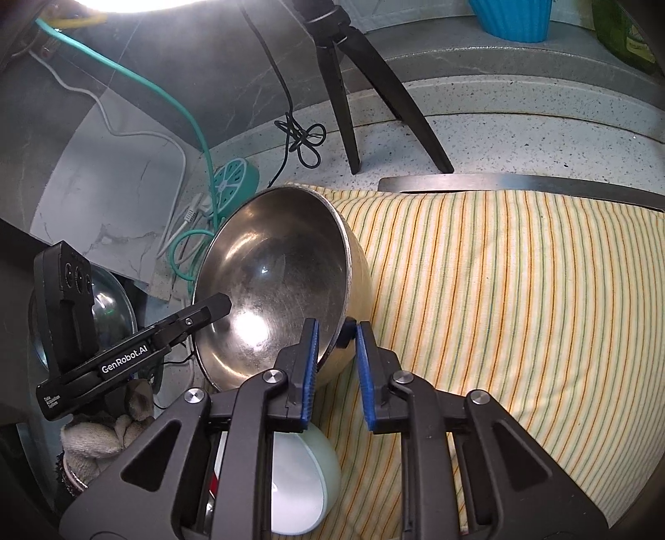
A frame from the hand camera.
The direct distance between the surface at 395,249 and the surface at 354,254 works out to 78 mm.
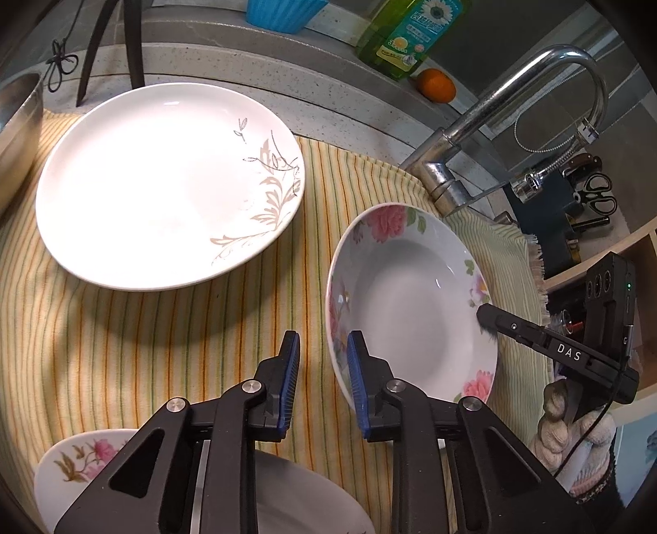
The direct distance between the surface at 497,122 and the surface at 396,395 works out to 683 mm.
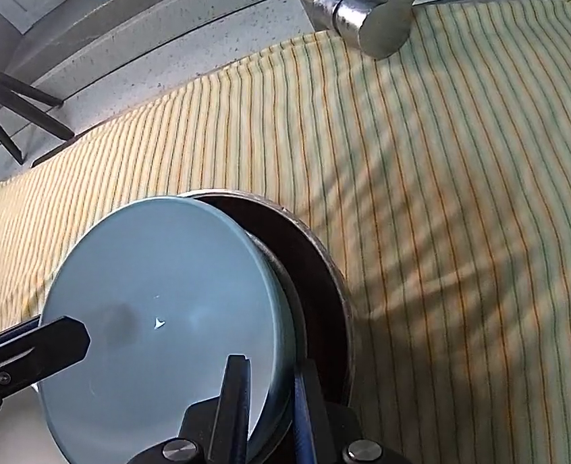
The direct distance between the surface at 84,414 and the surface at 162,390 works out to 36 mm.
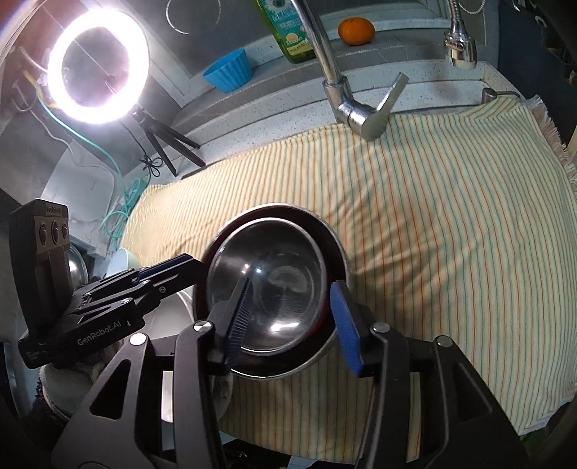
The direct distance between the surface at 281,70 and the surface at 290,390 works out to 526 mm.
